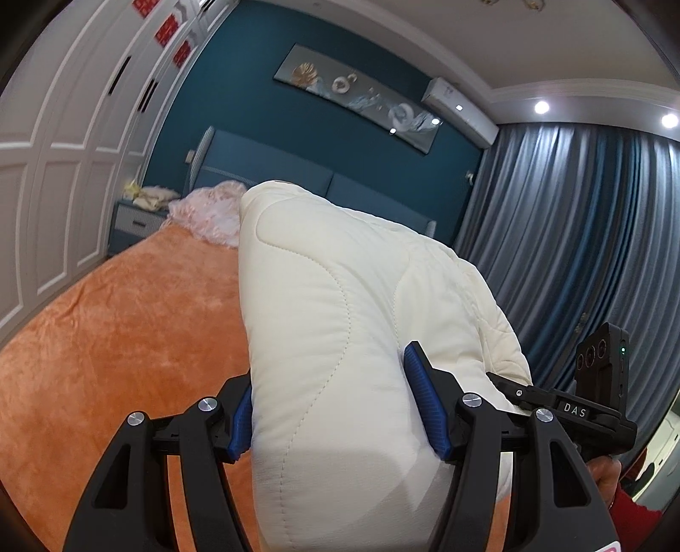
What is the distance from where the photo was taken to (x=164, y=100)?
3.893ft

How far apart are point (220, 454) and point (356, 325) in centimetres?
7.0

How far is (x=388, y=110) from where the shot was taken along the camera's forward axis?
1782mm

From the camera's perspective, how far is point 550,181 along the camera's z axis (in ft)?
4.632

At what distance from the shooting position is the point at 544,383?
1.200 metres

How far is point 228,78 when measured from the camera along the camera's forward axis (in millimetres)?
1359

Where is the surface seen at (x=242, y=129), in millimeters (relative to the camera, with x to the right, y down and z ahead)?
(-695, -1091, 1527)

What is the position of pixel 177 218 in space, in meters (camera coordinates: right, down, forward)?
(-0.880, -0.355, 1.182)

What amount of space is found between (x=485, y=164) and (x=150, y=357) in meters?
2.795

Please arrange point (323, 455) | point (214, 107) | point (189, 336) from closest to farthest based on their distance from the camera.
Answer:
point (323, 455)
point (189, 336)
point (214, 107)

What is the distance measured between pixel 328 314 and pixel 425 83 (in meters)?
2.576

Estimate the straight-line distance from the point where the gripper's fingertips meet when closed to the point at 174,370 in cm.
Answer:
40.3

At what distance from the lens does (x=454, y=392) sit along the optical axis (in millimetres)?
77

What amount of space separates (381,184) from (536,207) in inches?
49.55

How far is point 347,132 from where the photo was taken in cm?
175.5

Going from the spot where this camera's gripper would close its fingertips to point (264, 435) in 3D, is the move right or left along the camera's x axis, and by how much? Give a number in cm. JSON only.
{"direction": "left", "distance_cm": 2.4}

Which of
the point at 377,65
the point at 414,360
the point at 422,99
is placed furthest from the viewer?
the point at 422,99

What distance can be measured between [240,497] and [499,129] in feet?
9.946

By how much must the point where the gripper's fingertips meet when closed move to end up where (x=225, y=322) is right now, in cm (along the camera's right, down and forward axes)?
(-28.8, 6.1, 47.8)

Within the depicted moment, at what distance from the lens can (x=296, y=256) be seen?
0.408 ft

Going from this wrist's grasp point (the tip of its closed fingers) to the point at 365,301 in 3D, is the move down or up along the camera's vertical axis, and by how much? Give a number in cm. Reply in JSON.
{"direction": "up", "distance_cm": 2.7}

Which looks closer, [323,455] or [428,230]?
[323,455]

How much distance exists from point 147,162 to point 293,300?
2.117 m

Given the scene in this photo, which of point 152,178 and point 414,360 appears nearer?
point 414,360

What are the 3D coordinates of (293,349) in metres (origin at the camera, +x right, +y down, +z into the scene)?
(-0.017, 0.023, 0.092)

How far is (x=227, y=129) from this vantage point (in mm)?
1494
